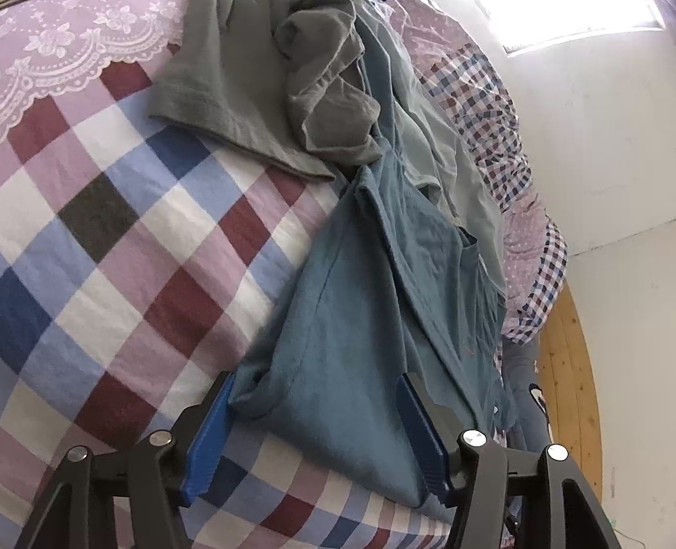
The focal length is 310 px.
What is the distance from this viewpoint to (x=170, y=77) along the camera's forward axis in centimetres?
10.5

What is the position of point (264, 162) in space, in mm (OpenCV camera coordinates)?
(-37, -59, 150)

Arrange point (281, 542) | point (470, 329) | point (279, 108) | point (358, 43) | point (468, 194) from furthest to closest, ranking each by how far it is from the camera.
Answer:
point (468, 194), point (470, 329), point (358, 43), point (279, 108), point (281, 542)

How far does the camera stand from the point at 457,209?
26.84 inches

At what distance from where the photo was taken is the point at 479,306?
0.53 metres

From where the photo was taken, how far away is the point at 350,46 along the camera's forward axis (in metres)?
0.18

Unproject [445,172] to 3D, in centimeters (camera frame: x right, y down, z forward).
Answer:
(22.9, -21.7, 59.3)

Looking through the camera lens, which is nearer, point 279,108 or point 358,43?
point 279,108

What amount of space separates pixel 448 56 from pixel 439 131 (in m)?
0.27

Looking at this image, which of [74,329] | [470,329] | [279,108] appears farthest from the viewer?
[470,329]

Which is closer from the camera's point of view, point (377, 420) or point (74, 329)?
point (74, 329)

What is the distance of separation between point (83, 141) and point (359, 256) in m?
0.16

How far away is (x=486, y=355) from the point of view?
51.0 centimetres

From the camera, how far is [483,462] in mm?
62

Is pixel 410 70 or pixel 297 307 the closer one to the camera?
pixel 297 307

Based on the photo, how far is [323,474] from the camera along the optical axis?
136mm

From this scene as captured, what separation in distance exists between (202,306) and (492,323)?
0.57 m

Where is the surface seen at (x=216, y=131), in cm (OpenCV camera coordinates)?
(-5.4, -6.7, 12.1)

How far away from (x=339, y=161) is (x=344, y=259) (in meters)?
0.07

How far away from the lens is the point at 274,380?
4.16 inches

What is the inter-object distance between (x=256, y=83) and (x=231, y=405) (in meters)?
0.17

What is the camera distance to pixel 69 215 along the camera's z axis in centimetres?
7.2

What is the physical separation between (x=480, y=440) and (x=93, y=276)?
131 millimetres
